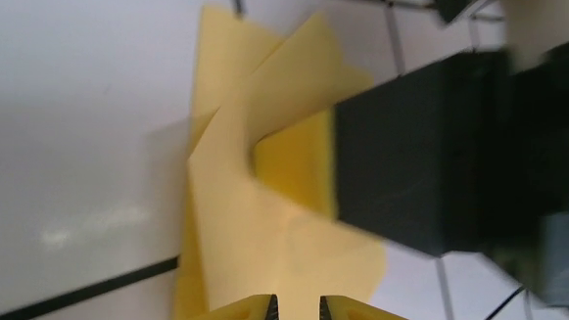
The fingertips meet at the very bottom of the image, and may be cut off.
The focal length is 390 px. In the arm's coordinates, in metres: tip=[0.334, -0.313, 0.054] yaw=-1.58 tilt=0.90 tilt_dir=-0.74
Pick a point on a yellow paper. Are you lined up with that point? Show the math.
Yellow paper: pixel (263, 245)
Where the gripper would land if lowered vertically: (207, 291)
Error right in the image ≈ 0.023 m
Error up in the image ≈ 0.015 m
Image right, in the arm's axes = (cos(yaw), sin(yaw)) = (cos(-1.58), sin(-1.58)) = (-0.009, -1.000)
Image up, in the arm's axes = (-sin(yaw), cos(yaw)) = (1.000, -0.009)
Move = error right × image right + error up × image up = 0.023 × (-0.009, -1.000) + 0.015 × (1.000, -0.009) = (0.015, -0.023) m
Goal = tip + move = (0.334, -0.313) + (0.015, -0.023) = (0.349, -0.336) m
Distance to move = √(0.015² + (-0.023)²) = 0.027 m
Lined up (within 0.02 m)? 0.027 ≥ 0.02, so no
